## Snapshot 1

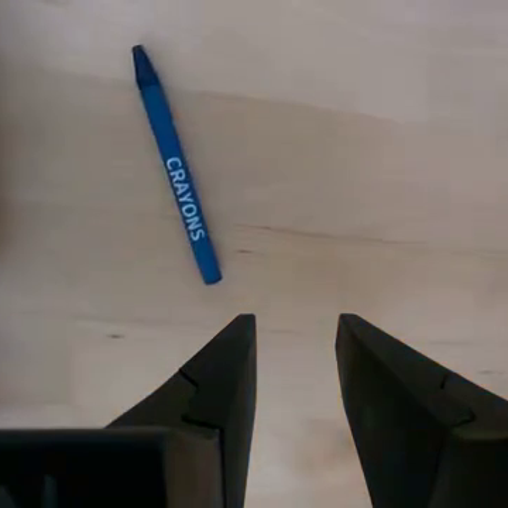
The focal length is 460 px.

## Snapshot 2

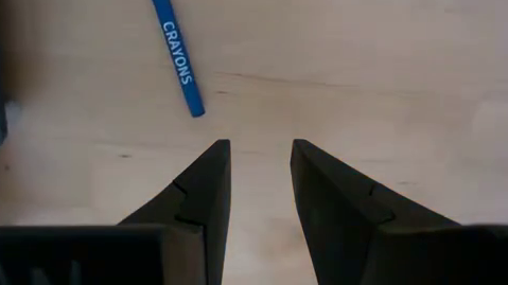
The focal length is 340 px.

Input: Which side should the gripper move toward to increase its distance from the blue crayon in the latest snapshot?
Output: right
